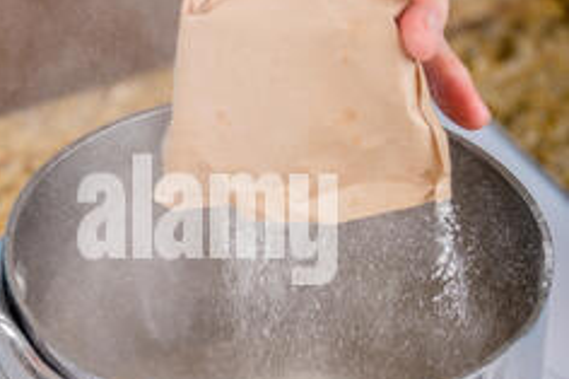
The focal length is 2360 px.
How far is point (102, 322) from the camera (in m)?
0.918
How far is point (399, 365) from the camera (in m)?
0.917
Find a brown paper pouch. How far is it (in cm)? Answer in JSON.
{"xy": [304, 83], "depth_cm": 81.0}
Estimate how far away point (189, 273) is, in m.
0.933
